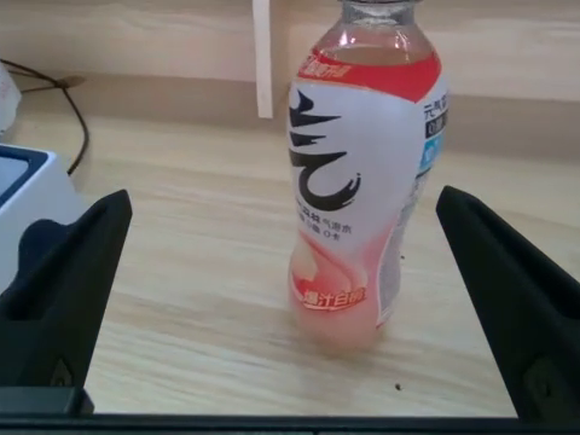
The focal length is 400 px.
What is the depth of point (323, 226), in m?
0.182
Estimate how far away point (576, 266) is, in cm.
28.5
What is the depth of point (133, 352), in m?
0.259
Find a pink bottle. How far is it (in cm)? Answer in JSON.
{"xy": [363, 180], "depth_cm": 15.3}
